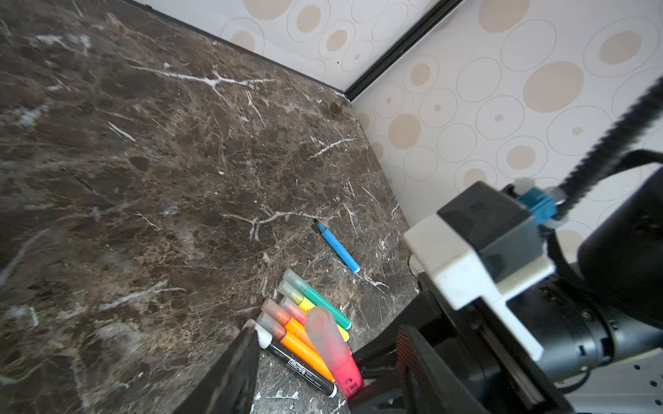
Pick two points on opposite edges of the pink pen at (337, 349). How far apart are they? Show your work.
Real span ≈ 1.5 cm
Edge pixels: (321, 358), (346, 345)
Span in the image = √((346 − 321)² + (358 − 345)²) = 28 px
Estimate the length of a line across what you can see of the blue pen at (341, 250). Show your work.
Real span ≈ 12.2 cm
Edge pixels: (314, 218), (358, 271)
Span in the image = √((358 − 314)² + (271 − 218)²) = 69 px
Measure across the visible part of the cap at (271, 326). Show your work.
Real span ≈ 3.8 cm
Edge pixels: (259, 314), (283, 337)
Span in the image = √((283 − 259)² + (337 − 314)²) = 33 px
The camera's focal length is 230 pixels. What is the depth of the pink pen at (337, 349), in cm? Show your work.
Distance = focal length × real span ÷ span in the image = 230 × 1.5 ÷ 28 = 12.3 cm
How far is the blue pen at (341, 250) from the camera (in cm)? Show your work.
Distance = focal length × real span ÷ span in the image = 230 × 12.2 ÷ 69 = 40.7 cm
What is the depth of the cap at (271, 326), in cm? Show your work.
Distance = focal length × real span ÷ span in the image = 230 × 3.8 ÷ 33 = 26.5 cm
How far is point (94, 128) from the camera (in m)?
0.23
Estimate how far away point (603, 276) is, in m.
0.13
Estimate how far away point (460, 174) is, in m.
0.69
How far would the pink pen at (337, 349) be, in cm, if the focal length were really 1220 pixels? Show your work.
Distance = focal length × real span ÷ span in the image = 1220 × 1.5 ÷ 28 = 65.4 cm
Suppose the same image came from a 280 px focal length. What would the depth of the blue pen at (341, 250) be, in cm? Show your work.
Distance = focal length × real span ÷ span in the image = 280 × 12.2 ÷ 69 = 49.5 cm
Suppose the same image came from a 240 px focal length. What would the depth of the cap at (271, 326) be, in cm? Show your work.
Distance = focal length × real span ÷ span in the image = 240 × 3.8 ÷ 33 = 27.6 cm
